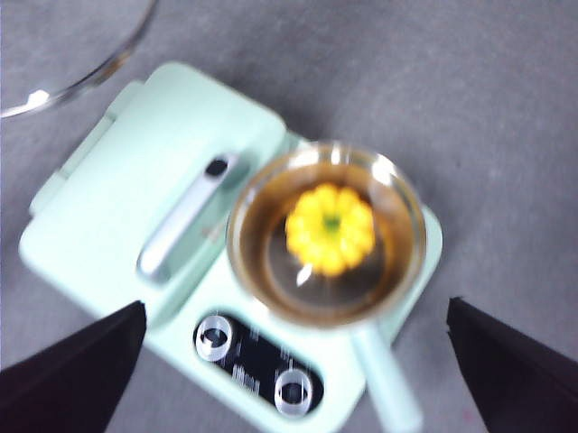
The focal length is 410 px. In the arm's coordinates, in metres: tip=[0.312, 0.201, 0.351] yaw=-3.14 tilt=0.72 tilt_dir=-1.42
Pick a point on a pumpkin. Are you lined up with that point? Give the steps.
Pumpkin: at (330, 228)
Spot straight below the gripper: (330, 345)
Offset right in the picture: about 0.003 m
Offset up in the picture: about 0.094 m
Picture right, in the arm's axes = (cos(yaw), sin(yaw)) = (cos(-3.14), sin(-3.14)) = (-1.000, -0.002)
Picture up, in the arm's axes = (-sin(yaw), cos(yaw)) = (0.002, -1.000)
Move = offset right * picture right + offset up * picture up = 0.003 * (-1.000, -0.002) + 0.094 * (0.002, -1.000) = (-0.003, -0.094) m
New position = tip + move = (0.312, 0.201) + (-0.003, -0.094) = (0.309, 0.107) m
Length of the move = sqrt((-0.003)^2 + (-0.094)^2) = 0.094 m
Lined up (within 0.02 m)? 0.094 >= 0.02, so no
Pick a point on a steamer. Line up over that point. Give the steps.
Steamer: at (397, 193)
Spot straight below the gripper: (330, 345)
Offset right in the picture: about 0.057 m
Offset up in the picture: about 0.109 m
Picture right, in the arm's axes = (cos(yaw), sin(yaw)) = (cos(-3.14), sin(-3.14)) = (-1.000, -0.002)
Picture up, in the arm's axes = (-sin(yaw), cos(yaw)) = (0.002, -1.000)
Move = offset right * picture right + offset up * picture up = 0.057 * (-1.000, -0.002) + 0.109 * (0.002, -1.000) = (-0.057, -0.109) m
New position = tip + move = (0.312, 0.201) + (-0.057, -0.109) = (0.255, 0.092) m
Length of the move = sqrt((-0.057)^2 + (-0.109)^2) = 0.123 m
Already lined up (within 0.02 m)? 0.123 >= 0.02, so no
